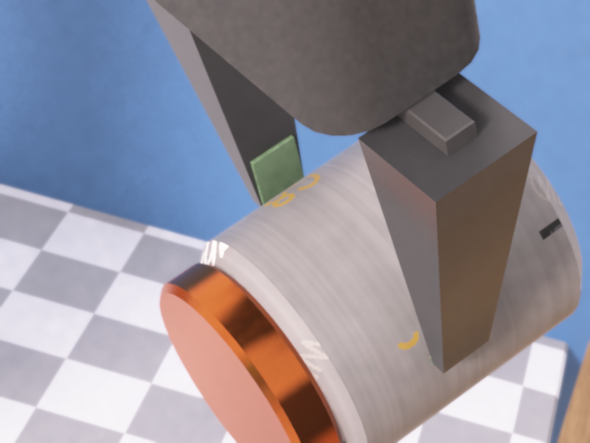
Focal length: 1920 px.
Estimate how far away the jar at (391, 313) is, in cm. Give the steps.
True span: about 8.0 cm
Edges: (301, 178), (451, 402)
Apparent span = sqrt((451 - 301)^2 + (402 - 178)^2) = 270 px
Depth = focal length * true span / apparent span = 1920 * 8.0 / 270 = 56.9 cm
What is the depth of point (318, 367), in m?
0.537
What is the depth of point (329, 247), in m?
0.545
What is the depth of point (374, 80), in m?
0.453
